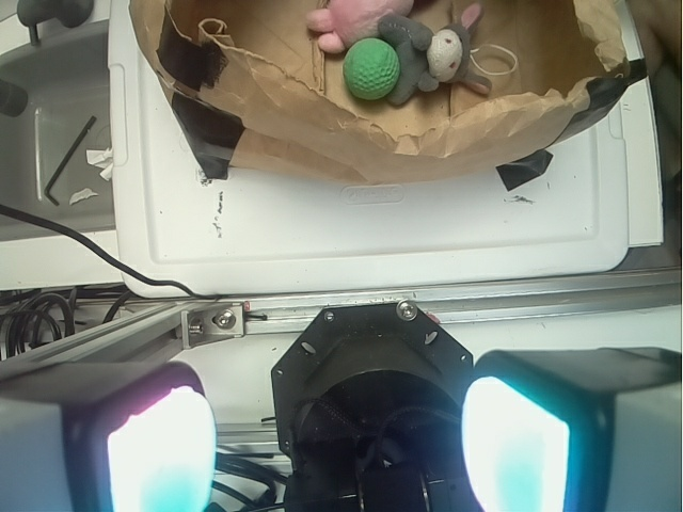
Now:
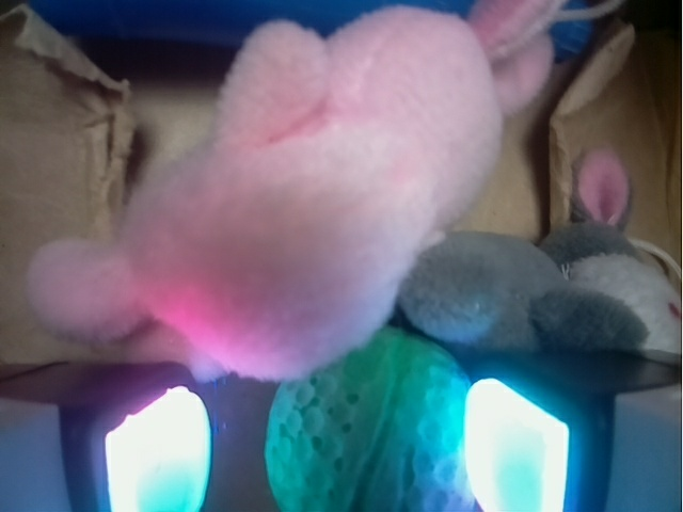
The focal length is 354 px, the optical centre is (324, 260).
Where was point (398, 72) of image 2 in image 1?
out of view
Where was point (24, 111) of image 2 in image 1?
out of view
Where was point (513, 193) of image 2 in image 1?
[440, 24]
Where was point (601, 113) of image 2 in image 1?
out of view
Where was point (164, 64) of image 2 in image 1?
out of view
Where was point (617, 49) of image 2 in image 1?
out of view
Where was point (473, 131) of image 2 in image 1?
out of view
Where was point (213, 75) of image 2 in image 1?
out of view
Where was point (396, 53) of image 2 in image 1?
out of view
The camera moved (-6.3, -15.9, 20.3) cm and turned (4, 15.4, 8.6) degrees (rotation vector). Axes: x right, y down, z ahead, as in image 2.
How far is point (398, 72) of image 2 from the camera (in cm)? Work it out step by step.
In image 1: out of view, so can't triangulate
Estimated depth ≈ 4.4 cm
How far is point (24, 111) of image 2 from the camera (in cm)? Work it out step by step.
In image 1: out of view, so can't triangulate
Estimated depth ≈ 6.1 cm
